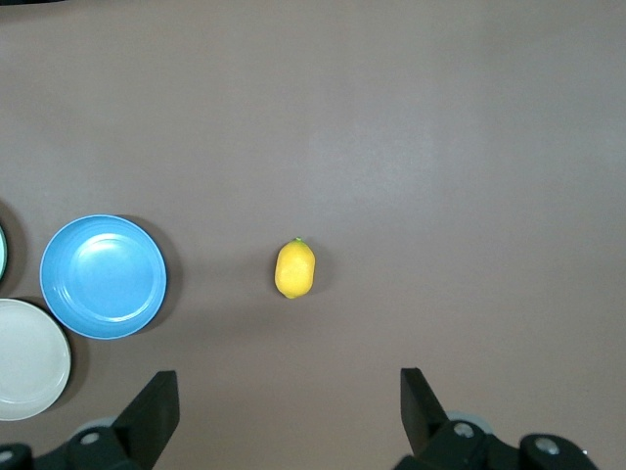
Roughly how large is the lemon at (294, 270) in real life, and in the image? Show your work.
True span ≈ 9.3 cm
Edges: (291, 298), (298, 237)
Span in the image = √((298 - 291)² + (298 - 237)²) = 61 px
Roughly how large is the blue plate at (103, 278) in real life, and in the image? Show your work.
True span ≈ 19.2 cm
Edges: (40, 276), (165, 276)
Span in the image = 165 - 40 = 125 px
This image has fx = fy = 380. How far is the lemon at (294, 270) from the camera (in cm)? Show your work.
Distance from the camera = focal length × true span / span in the image = 380 × 9.3 / 61 = 57.9 cm
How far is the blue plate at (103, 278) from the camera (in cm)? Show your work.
Distance from the camera = focal length × true span / span in the image = 380 × 19.2 / 125 = 58.4 cm
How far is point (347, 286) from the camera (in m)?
0.61
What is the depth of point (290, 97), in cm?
58.9
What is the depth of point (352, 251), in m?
0.61
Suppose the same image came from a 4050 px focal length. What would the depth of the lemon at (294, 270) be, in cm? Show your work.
Distance from the camera = focal length × true span / span in the image = 4050 × 9.3 / 61 = 617.5 cm
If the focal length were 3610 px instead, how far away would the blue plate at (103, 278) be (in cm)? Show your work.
Distance from the camera = focal length × true span / span in the image = 3610 × 19.2 / 125 = 554.5 cm
